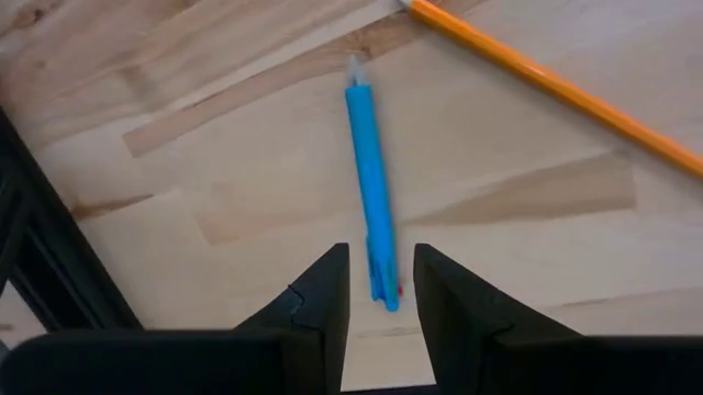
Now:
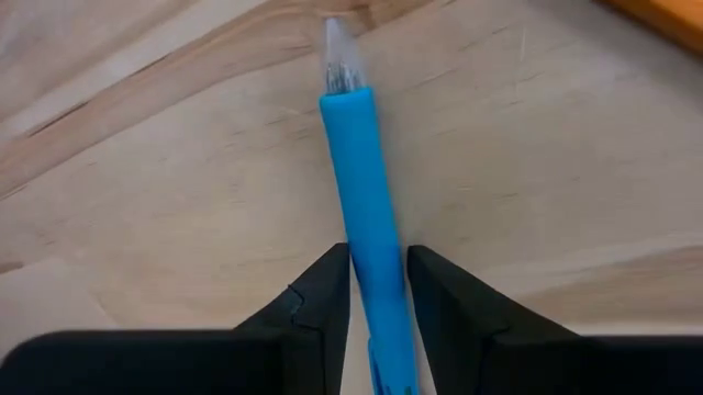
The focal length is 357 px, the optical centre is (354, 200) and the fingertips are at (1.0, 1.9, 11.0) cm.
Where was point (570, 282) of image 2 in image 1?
[481, 193]
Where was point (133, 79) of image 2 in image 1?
[250, 79]
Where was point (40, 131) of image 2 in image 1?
[191, 107]
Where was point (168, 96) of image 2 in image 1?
[267, 88]
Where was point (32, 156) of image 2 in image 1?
[182, 122]
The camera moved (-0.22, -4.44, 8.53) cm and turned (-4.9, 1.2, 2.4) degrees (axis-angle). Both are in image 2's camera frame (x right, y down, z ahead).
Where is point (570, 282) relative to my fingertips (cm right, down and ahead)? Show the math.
Same point in image 1: (481, 193)
Lens distortion: small
Corrected for the turn = (481, 193) rotated by (4.9, -1.2, -2.4) degrees = (472, 157)
Parallax in y = 157 - 282 = -125 px
Pixels from centre = 157 - 200 = -43 px
Depth = (focal length × move down - pixels from centre × move ahead) / parallax = (357 × (-4.44) - (-43) × 8.53) / (-125) = (-1585.08 - (-366.79)) / (-125) = -1218.29 / (-125) = 9.7 cm
Right of the camera = (x - centre x) × depth / focal length = (570 - 354) × 9.7 / 357 = 5.9 cm
Down from the camera = (y - centre y) × depth / focal length = (282 - 200) × 9.7 / 357 = 2.2 cm
Offset = (right, down, depth) - fingertips = (5.9, 2.2, 9.7) - (1.0, 1.9, 11.0) = (4.9, 0.3, -1.3) cm
If I closed now, would that point be between the fingertips? maybe
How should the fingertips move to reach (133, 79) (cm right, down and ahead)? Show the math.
Same point in image 1: (250, 79)
Lens distortion: small
Corrected for the turn = (250, 79) rotated by (4.9, -1.2, -2.4) degrees = (232, 48)
Parallax in x = 232 - 133 = 99 px
Pixels from centre = 232 - 354 = -122 px
Depth = (focal length × move right - pixels from centre × move ahead) / parallax = (357 × (-0.22) - (-122) × 8.53) / 99 = (-78.54 - (-1040.66)) / 99 = 962.12 / 99 = 9.7 cm
Right of the camera = (x - centre x) × depth / focal length = (133 - 354) × 9.7 / 357 = -6.0 cm
Down from the camera = (y - centre y) × depth / focal length = (79 - 200) × 9.7 / 357 = -3.3 cm
Offset = (right, down, depth) - fingertips = (-6.0, -3.3, 9.7) - (1.0, 1.9, 11.0) = (-7.0, -5.2, -1.3) cm
If I closed now, would that point be between the fingertips? no
